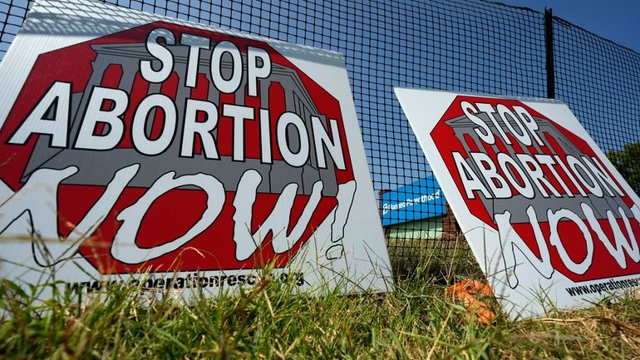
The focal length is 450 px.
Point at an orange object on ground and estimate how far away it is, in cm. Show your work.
Location: (473, 298)
Edges: (459, 282), (492, 320)
Size in the image = sqrt((492 - 459)^2 + (320 - 282)^2) = 50 px
Real size: about 16.5 cm
Distance = focal length * real size / size in the image = 450 * 16.5 / 50 = 148.5 cm
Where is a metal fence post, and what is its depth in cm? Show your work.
Location: (549, 51)
Edges: (548, 8), (551, 98)
Size in the image = sqrt((551 - 548)^2 + (98 - 8)^2) = 90 px
Real size: about 65.3 cm
Distance = focal length * real size / size in the image = 450 * 65.3 / 90 = 326.5 cm
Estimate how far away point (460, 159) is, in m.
1.916
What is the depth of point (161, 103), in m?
1.662
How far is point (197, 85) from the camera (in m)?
1.745
